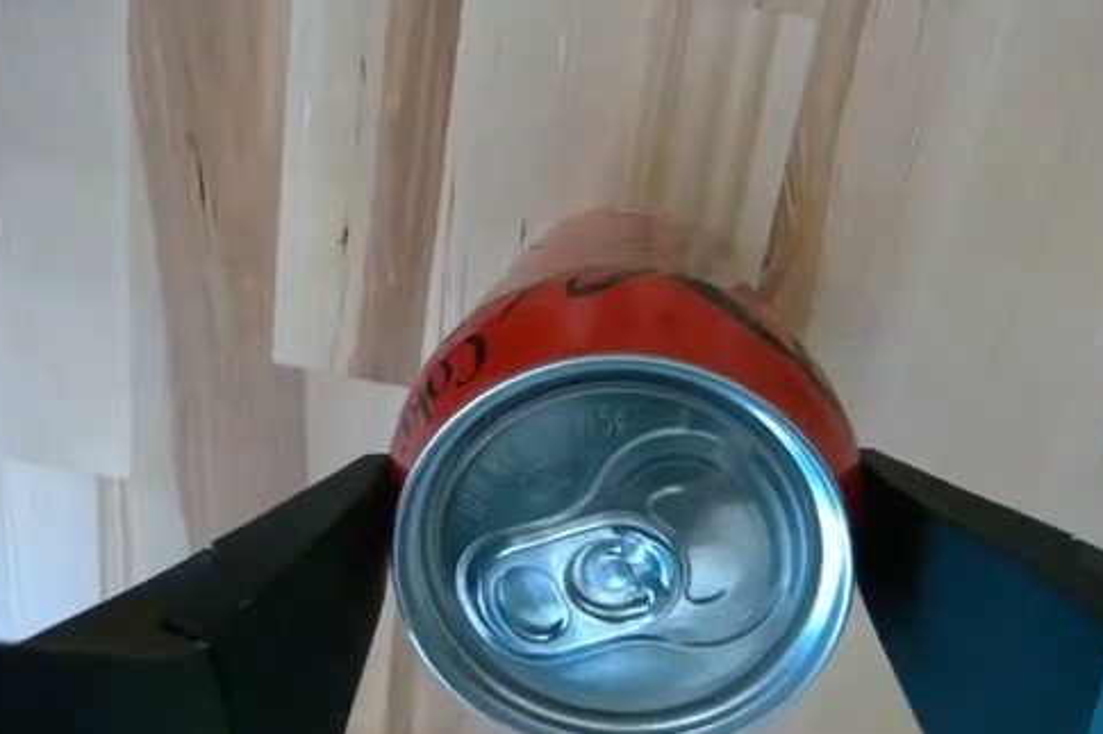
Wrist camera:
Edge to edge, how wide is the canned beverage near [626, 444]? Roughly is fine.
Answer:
0.06 m
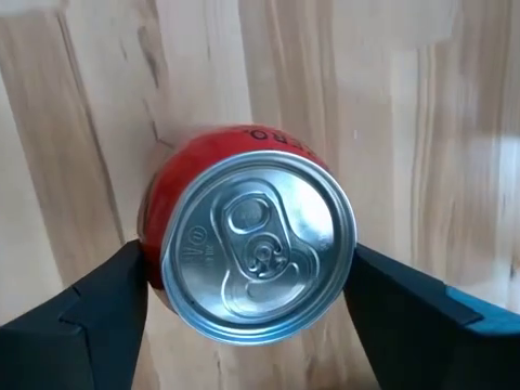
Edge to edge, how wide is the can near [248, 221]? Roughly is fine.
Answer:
0.06 m
